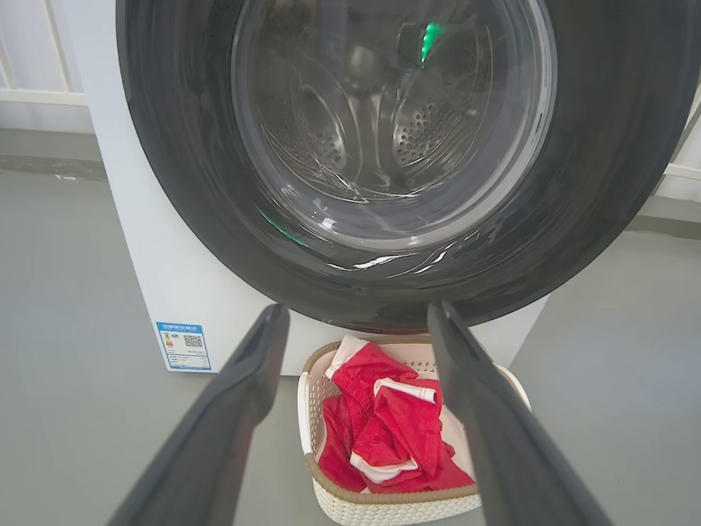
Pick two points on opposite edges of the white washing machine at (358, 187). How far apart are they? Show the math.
Real span ≈ 58.6 cm
Edges: (111, 187), (653, 187)
Span in the image = 653 - 111 = 542 px
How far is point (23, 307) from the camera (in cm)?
62.0
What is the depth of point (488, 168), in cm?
42.5
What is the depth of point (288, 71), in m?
0.367
